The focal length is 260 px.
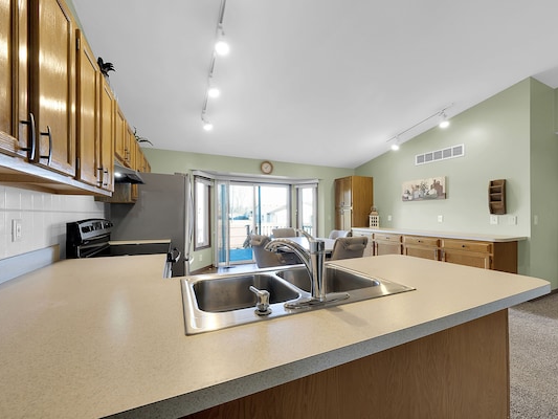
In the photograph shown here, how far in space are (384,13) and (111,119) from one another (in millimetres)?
2439

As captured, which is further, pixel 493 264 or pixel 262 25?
pixel 493 264

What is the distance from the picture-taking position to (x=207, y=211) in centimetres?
539

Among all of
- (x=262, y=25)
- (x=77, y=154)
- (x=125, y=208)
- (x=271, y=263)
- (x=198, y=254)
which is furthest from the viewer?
(x=198, y=254)

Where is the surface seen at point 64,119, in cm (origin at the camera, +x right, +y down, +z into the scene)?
(-85, -35, 100)

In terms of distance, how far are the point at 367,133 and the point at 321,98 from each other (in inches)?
57.4

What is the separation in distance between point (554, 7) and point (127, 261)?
13.8ft

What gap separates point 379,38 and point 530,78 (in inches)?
91.6

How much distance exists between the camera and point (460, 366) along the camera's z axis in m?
1.04

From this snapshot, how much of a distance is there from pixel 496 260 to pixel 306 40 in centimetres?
330

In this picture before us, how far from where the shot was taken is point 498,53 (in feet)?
9.41

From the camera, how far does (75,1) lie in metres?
1.86

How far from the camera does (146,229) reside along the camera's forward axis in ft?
9.02

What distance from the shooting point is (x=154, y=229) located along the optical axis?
277cm

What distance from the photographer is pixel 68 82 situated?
1053 mm

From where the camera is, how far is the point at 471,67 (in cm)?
303

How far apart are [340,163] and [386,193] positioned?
1231 mm

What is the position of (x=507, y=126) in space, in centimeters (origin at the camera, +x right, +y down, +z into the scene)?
(310, -113, 350)

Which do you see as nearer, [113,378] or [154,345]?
[113,378]

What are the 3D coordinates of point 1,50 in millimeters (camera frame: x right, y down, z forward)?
(-728, -416, 665)

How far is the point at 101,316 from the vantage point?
775 mm

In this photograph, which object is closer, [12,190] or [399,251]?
[12,190]

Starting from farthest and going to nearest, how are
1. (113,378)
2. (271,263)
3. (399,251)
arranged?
(399,251) > (271,263) > (113,378)
